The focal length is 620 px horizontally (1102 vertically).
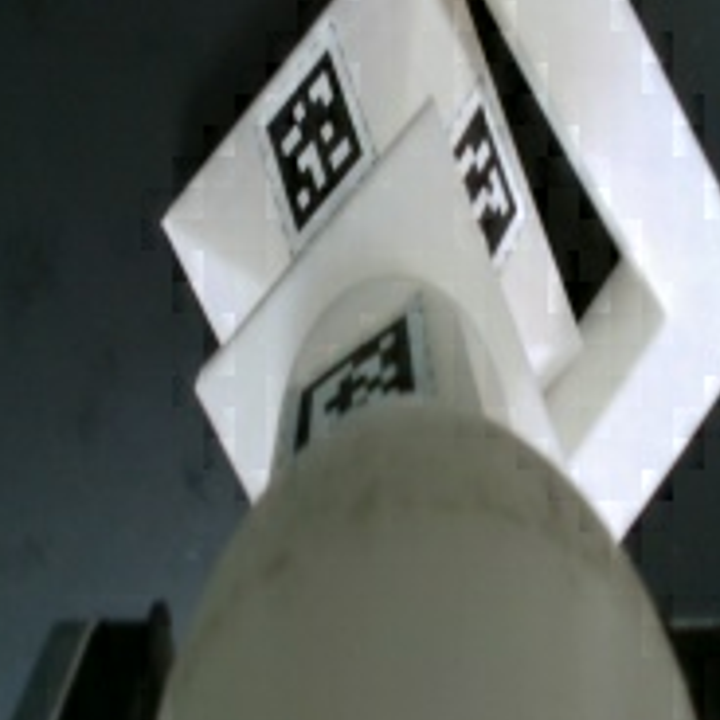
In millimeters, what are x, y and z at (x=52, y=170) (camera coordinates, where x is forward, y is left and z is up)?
(177, 87, 30)

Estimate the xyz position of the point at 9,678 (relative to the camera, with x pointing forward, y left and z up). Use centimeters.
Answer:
(21.3, 11.9, -6.1)

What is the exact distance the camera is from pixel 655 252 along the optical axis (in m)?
0.150

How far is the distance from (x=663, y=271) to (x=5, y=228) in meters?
0.180

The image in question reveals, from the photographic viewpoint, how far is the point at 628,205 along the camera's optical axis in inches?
5.82

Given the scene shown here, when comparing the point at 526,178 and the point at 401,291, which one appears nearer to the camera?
the point at 401,291

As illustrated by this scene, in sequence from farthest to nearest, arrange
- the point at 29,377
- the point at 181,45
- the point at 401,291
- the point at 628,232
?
the point at 29,377 > the point at 181,45 > the point at 628,232 > the point at 401,291

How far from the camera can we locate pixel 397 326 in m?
0.101

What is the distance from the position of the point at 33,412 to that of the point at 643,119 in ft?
0.586

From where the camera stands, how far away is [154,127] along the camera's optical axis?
0.571 feet

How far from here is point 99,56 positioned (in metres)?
0.170

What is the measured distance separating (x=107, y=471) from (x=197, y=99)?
0.073 m

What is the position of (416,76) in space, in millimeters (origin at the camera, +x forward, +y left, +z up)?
(151, -14, 39)

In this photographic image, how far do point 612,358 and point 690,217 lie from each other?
0.088ft

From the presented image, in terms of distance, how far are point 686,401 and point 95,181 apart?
16.3 cm

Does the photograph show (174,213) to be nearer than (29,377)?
Yes

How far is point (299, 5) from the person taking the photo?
0.167 meters

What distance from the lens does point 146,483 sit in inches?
7.75

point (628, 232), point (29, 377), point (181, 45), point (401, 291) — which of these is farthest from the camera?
point (29, 377)

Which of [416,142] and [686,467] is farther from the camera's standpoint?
[686,467]

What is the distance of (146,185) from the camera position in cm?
17.8

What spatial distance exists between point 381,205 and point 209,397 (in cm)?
4.0

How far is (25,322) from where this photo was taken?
0.186 metres
